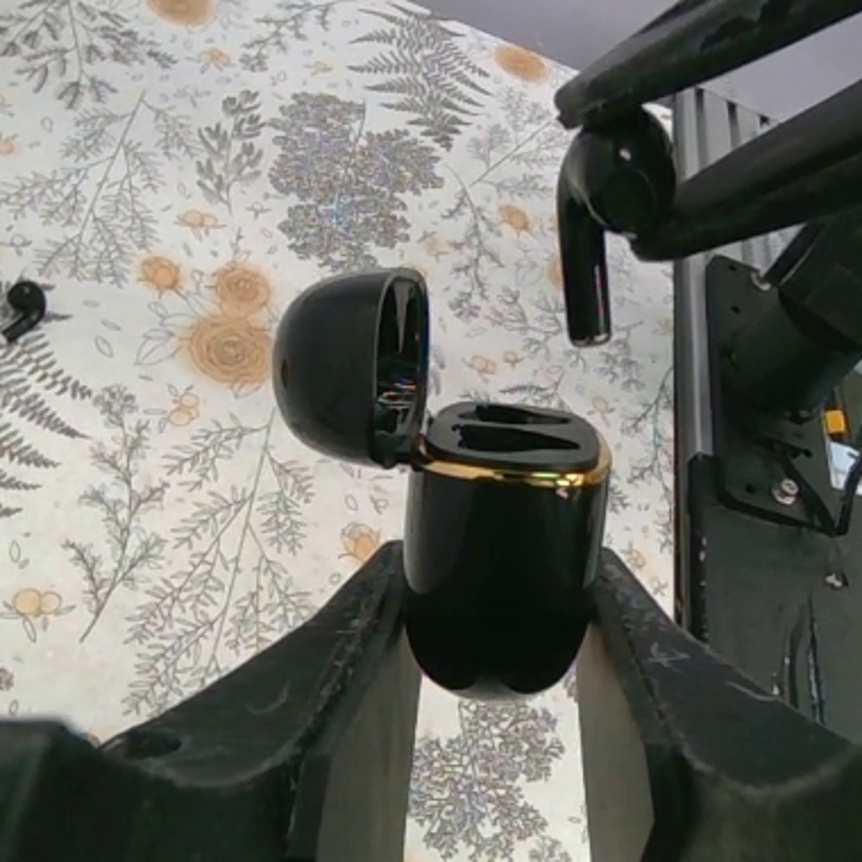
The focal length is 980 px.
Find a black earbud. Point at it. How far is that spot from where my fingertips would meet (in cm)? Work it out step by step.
Where the fingertips would meet: at (496, 566), depth ≈ 14.9 cm
Black earbud: at (615, 173), depth ≈ 11.9 cm
Ahead = object depth - fingertip depth = 11.9 - 14.9 = -3.0 cm
Right of the fingertips ≈ 1.5 cm
Down from the fingertips ≈ -5.2 cm
Total distance = √(ahead² + right² + down²) = √((-3.0)² + 1.5² + (-5.2)²) = 6.2 cm
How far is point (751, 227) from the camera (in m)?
0.120
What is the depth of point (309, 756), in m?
0.071
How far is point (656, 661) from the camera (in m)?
0.096
